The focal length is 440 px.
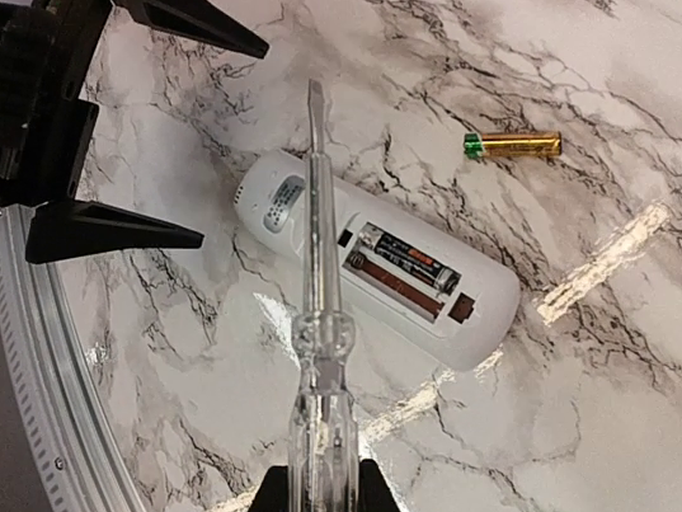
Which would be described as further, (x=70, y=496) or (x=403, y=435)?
(x=70, y=496)

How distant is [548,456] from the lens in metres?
0.152

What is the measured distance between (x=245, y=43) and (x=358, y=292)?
0.119m

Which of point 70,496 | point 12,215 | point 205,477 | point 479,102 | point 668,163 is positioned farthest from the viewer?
point 12,215

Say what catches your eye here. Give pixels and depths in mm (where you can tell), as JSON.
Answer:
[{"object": "rail", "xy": [66, 442], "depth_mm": 266}, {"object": "screwdriver", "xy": [320, 303]}]

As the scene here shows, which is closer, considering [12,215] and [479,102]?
[479,102]

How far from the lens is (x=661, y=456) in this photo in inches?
5.18

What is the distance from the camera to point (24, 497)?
11.27 inches

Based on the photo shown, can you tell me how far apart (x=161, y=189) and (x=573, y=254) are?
236 millimetres

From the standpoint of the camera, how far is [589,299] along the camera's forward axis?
15.7cm

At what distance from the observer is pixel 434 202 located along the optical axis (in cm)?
19.0

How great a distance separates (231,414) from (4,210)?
361mm

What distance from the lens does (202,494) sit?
0.212 meters

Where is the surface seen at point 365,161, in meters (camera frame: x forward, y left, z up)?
(0.207, -0.012, 0.045)

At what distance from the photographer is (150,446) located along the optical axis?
232mm

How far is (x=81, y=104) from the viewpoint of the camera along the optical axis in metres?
0.175

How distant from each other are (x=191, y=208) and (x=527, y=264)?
18.6 centimetres

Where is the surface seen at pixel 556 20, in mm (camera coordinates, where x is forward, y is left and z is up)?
(178, -108, 115)
